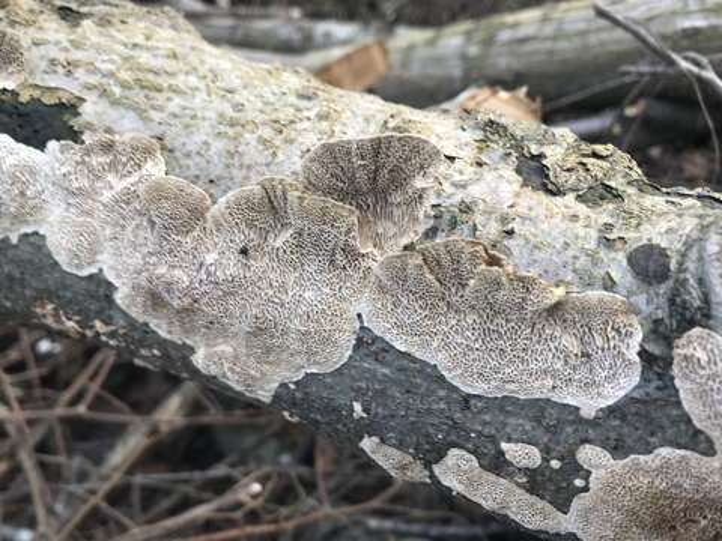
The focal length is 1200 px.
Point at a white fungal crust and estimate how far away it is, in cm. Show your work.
Position in the image: (503, 328)
Edge pixels: (373, 283), (638, 370)
Size in the image = √((638 − 373)² + (370 − 283)²) = 279 px
Actual size ≈ 6.3 cm
Distance = focal length × actual size ÷ size in the image = 1200 × 6.3 ÷ 279 = 27.1 cm
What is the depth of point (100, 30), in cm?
32.9
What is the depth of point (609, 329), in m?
0.268
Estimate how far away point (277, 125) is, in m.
0.312
